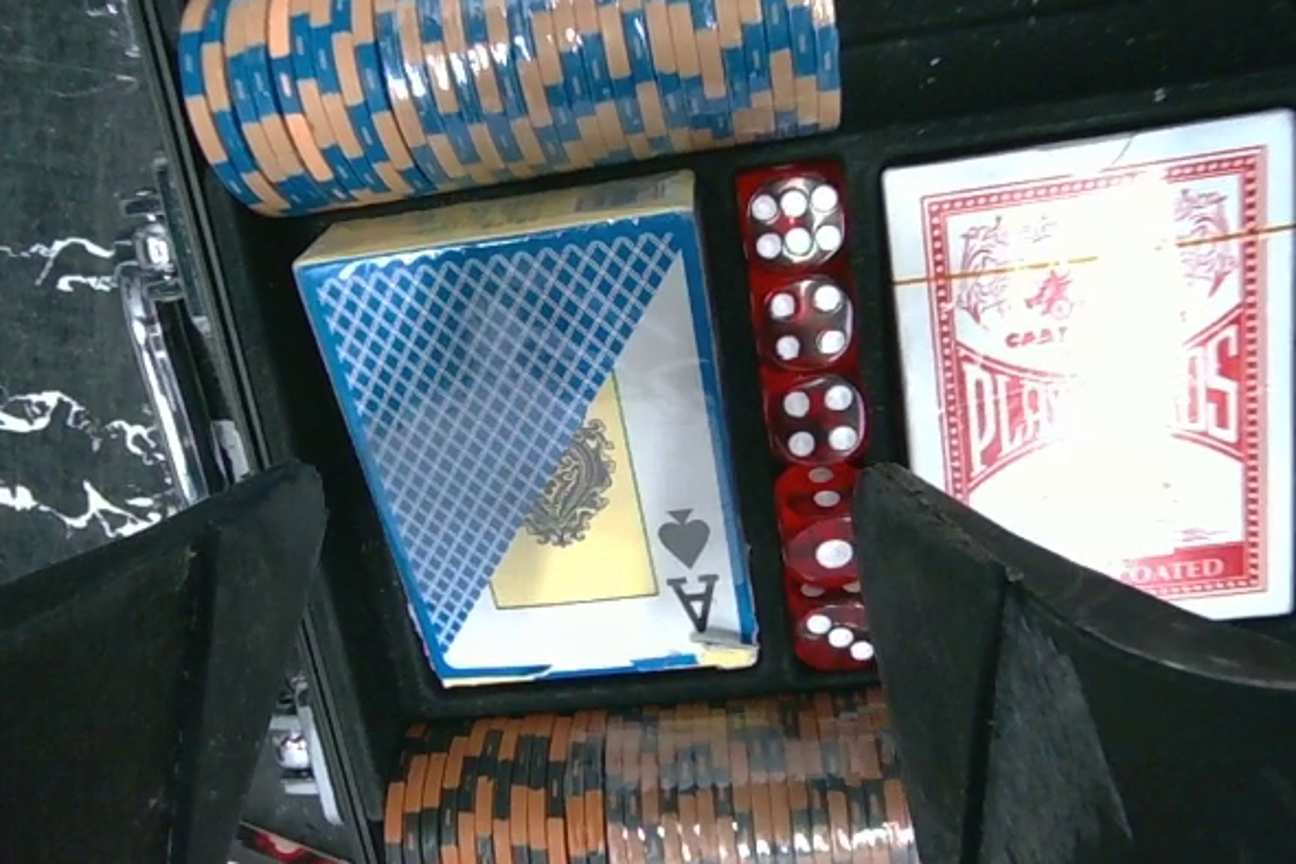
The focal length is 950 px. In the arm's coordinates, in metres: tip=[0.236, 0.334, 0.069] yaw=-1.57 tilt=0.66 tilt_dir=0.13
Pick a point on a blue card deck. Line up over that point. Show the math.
Blue card deck: at (544, 424)
Where the gripper would land: (596, 443)
Error right in the image ≈ -0.009 m
Error up in the image ≈ 0.003 m
Image right, in the arm's axes = (cos(yaw), sin(yaw)) = (cos(-1.57), sin(-1.57)) = (0.001, -1.000)
Image up, in the arm's axes = (-sin(yaw), cos(yaw)) = (1.000, 0.001)
Move = error right × image right + error up × image up = -0.009 × (0.001, -1.000) + 0.003 × (1.000, 0.001) = (0.003, 0.009) m
Goal = tip + move = (0.236, 0.334) + (0.003, 0.009) = (0.239, 0.343) m
Length of the move = √(0.003² + 0.009²) = 0.009 m
Lined up before the move (within 0.02 m)? 0.009 < 0.02, so yes
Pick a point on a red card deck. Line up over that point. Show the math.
Red card deck: at (1104, 358)
Where the gripper would land: (596, 443)
Error right in the image ≈ 0.087 m
Error up in the image ≈ 0.015 m
Image right, in the arm's axes = (cos(yaw), sin(yaw)) = (cos(-1.57), sin(-1.57)) = (0.001, -1.000)
Image up, in the arm's axes = (-sin(yaw), cos(yaw)) = (1.000, 0.001)
Move = error right × image right + error up × image up = 0.087 × (0.001, -1.000) + 0.015 × (1.000, 0.001) = (0.015, -0.087) m
Goal = tip + move = (0.236, 0.334) + (0.015, -0.087) = (0.251, 0.247) m
Length of the move = √(0.015² + (-0.087)²) = 0.088 m
Lined up before the move (within 0.02 m)? 0.088 ≥ 0.02, so no
